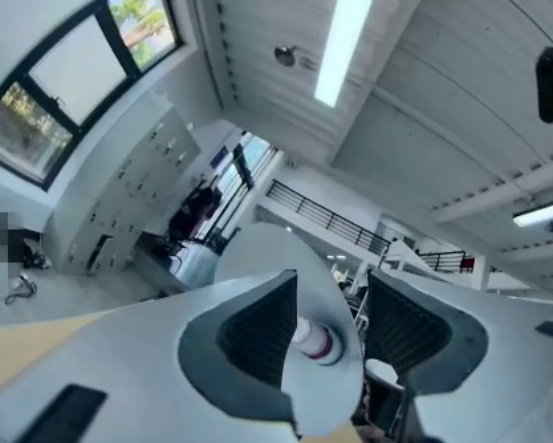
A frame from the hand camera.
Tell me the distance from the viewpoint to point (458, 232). 2.508m
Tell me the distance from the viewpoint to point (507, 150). 0.963m
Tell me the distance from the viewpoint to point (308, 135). 2.669m
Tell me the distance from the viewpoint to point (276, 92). 2.188m
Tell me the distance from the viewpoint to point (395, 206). 2.654m
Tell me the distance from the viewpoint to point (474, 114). 0.950m
